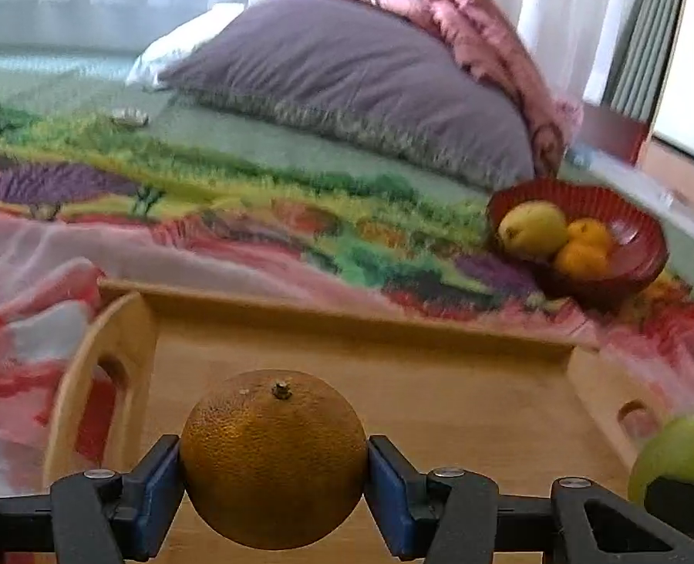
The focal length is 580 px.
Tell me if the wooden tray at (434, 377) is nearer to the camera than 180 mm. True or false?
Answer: False
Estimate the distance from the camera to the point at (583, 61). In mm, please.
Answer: 1626
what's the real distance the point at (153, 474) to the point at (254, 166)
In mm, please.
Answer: 586
